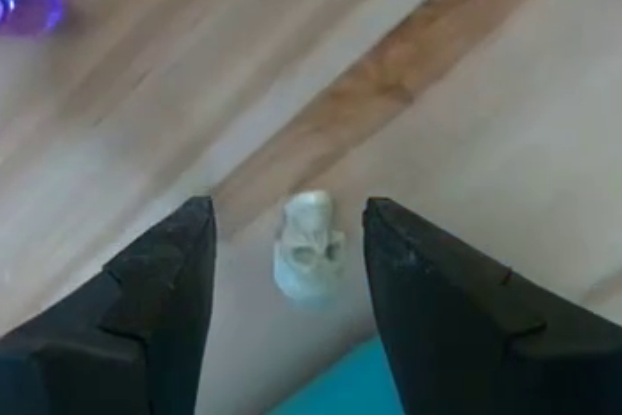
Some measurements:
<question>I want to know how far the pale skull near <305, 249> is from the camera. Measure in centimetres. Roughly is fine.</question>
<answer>The z-distance from the camera to the pale skull near <305, 249> is 12 centimetres.</answer>
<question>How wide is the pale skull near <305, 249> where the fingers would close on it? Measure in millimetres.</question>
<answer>From the image, the width of the pale skull near <305, 249> is estimated at 16 millimetres.</answer>
